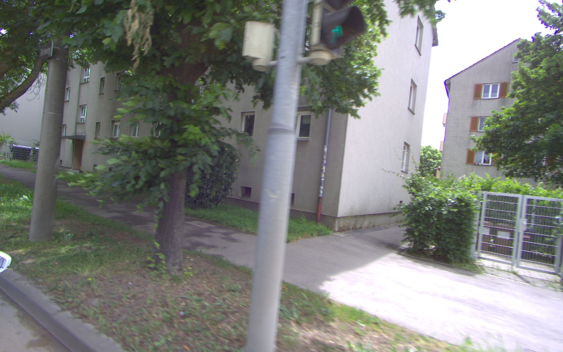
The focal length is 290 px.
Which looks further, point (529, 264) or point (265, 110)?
point (529, 264)

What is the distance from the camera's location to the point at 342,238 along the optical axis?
25.1 ft

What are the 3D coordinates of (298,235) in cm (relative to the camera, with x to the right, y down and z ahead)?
(37, 120, 699)

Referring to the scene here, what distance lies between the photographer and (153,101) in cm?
279

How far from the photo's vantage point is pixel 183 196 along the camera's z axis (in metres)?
3.46

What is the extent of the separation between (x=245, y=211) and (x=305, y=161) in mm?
2386

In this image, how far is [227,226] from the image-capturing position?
7.38 m

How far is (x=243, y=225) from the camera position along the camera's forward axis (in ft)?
23.8

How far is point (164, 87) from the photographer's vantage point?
335cm

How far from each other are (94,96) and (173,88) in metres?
19.9

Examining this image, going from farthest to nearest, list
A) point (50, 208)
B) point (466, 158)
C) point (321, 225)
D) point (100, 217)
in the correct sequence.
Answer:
point (466, 158) → point (321, 225) → point (100, 217) → point (50, 208)

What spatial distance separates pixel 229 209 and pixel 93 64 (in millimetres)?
6326

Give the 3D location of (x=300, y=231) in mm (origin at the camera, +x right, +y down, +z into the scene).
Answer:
(441, 1148, 7225)

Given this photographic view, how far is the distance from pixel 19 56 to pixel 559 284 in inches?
437

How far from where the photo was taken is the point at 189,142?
305 cm

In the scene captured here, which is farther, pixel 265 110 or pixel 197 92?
pixel 265 110

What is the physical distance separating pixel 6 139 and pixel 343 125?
29.4m

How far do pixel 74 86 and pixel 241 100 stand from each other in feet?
81.5

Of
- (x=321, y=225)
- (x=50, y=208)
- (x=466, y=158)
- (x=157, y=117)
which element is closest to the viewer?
(x=157, y=117)

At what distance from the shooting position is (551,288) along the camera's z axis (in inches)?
222

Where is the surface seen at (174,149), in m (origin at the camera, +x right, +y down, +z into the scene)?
(-1.23, -0.37, 3.28)

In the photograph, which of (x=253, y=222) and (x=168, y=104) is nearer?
(x=168, y=104)

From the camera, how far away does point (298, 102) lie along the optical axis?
213 cm
